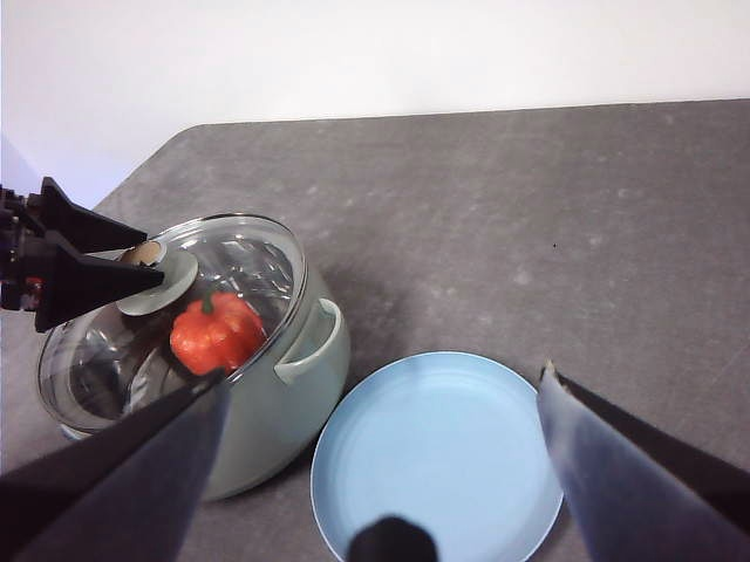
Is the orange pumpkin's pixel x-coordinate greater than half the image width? no
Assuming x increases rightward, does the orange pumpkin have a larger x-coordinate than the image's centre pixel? no
